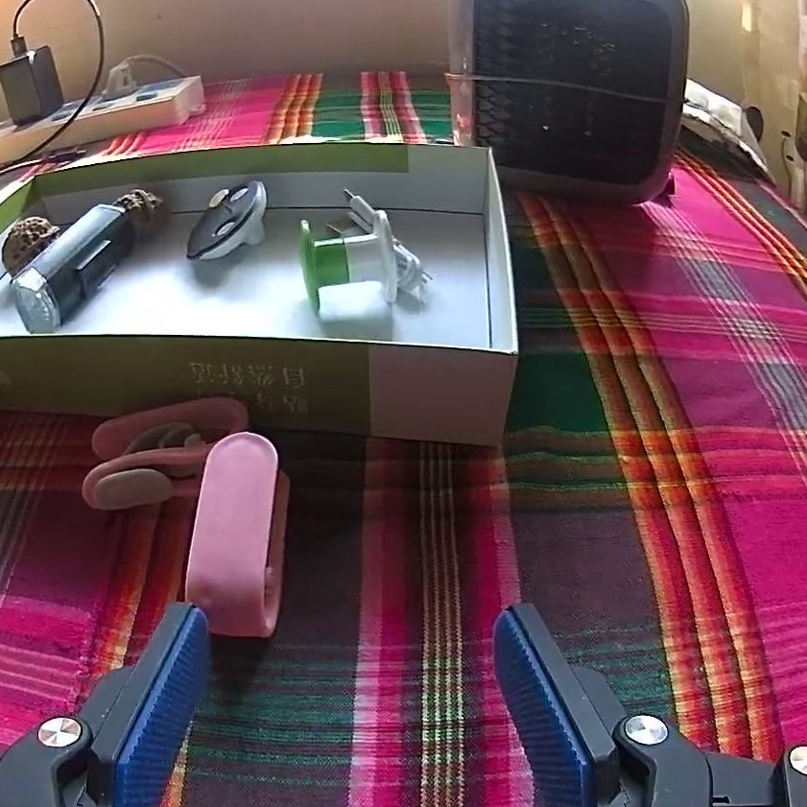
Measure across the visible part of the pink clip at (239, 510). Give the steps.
Real span: about 4.8 cm
Opposite edges: (228, 634), (247, 433)
Span in pixels = sqrt((247 - 228)^2 + (634 - 433)^2) = 202 px
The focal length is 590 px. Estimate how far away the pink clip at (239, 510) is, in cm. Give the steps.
Distance = focal length * real span / span in pixels = 590 * 4.8 / 202 = 14.0 cm
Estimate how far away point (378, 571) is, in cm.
14.5
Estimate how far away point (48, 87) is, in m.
0.395
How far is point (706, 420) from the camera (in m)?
0.169
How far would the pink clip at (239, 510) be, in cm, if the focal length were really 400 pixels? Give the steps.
Distance = focal length * real span / span in pixels = 400 * 4.8 / 202 = 9.5 cm
